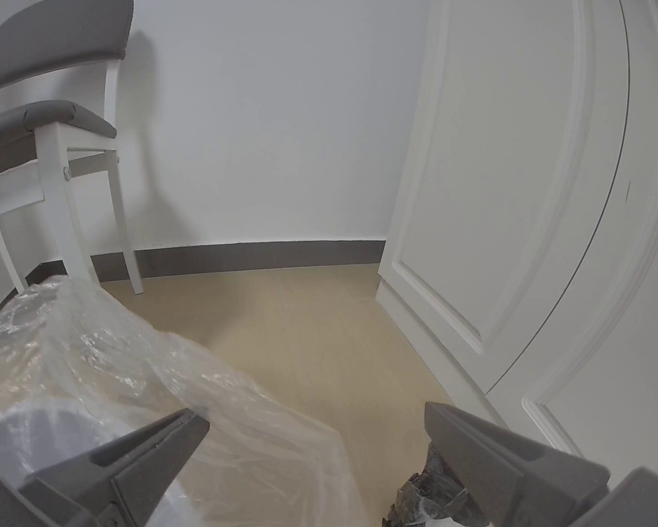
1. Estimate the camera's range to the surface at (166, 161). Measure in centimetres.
50.9 cm
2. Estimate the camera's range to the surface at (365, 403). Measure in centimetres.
37.6 cm
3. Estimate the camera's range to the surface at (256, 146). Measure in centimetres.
58.0 cm
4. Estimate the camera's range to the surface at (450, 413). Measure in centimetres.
7.3 cm
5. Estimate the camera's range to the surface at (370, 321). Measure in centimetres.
59.1 cm
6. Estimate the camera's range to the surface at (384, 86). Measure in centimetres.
60.4 cm
